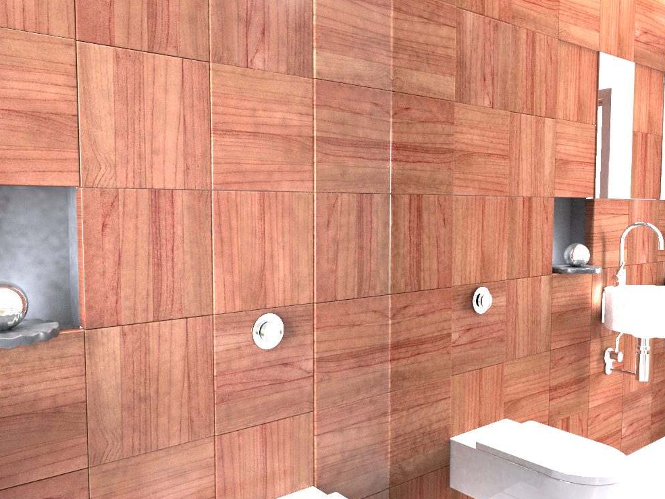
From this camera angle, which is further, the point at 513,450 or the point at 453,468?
the point at 453,468

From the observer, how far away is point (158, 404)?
1.46 meters

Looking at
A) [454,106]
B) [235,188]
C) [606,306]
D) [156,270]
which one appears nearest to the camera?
[606,306]

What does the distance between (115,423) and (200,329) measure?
0.95 feet

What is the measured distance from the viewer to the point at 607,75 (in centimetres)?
132

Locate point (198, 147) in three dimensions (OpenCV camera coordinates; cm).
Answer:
(-33, -25, 149)

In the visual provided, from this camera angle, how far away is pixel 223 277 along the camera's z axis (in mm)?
1543

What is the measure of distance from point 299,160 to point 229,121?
23cm

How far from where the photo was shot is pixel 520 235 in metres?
1.51

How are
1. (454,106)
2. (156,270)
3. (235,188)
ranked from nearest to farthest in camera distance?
1. (156,270)
2. (235,188)
3. (454,106)

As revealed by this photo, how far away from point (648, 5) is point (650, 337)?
27.4 inches

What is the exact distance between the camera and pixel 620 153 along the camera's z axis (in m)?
1.31

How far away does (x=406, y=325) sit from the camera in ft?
6.07

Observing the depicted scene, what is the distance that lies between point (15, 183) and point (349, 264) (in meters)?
0.91

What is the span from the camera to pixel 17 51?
1.23 m

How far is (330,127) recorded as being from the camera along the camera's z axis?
5.64ft

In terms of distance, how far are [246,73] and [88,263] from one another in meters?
0.62

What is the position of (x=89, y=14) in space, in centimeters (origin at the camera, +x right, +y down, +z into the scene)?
(-53, -52, 131)

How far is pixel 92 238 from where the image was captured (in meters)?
1.34

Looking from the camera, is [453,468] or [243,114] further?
[453,468]

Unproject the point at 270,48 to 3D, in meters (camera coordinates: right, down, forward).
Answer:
(-0.17, -0.54, 1.59)

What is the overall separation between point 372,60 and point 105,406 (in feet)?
3.96

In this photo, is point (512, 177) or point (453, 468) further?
point (453, 468)
